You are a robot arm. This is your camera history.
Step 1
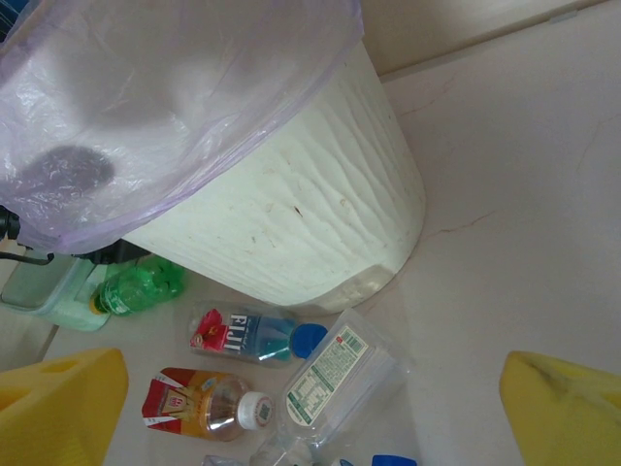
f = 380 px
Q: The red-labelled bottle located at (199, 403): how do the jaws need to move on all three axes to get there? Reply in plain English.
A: The move is 9.8 centimetres left, 21.0 centimetres down and 15.9 centimetres forward.
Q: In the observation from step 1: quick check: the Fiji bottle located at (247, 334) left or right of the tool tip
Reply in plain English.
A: I'd say left.
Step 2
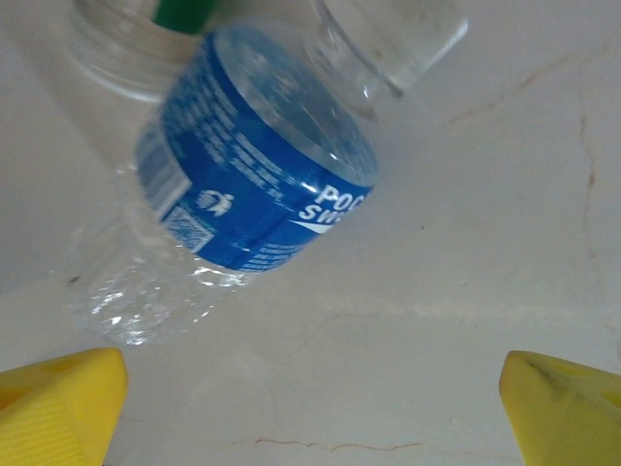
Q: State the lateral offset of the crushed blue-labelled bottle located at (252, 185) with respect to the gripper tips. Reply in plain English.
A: 1.5 centimetres left, more or less.
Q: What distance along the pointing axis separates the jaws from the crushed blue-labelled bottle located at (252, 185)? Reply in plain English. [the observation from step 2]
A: Looks like 2.2 centimetres.
